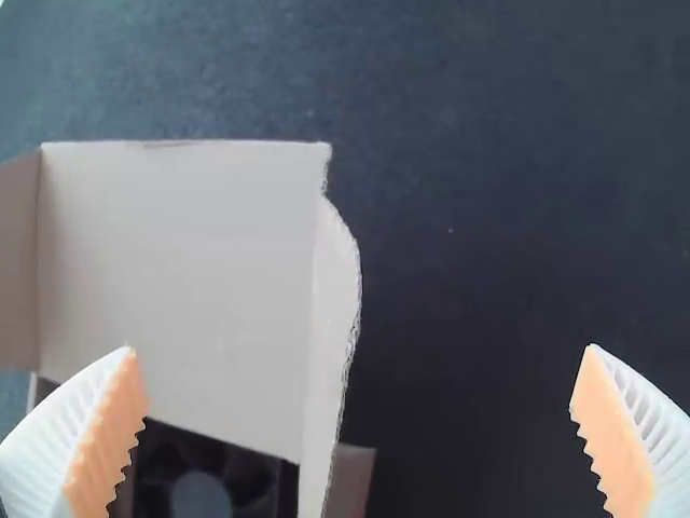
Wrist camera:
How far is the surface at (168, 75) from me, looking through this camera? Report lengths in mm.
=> Approx. 425 mm.
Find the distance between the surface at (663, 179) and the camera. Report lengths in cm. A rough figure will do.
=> Approx. 30 cm.
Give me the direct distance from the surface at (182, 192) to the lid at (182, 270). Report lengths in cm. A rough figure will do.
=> Approx. 3 cm.
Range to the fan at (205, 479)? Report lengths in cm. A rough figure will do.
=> Approx. 31 cm.
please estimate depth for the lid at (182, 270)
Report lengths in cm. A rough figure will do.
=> Approx. 24 cm.
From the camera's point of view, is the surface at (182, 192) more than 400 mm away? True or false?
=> False.
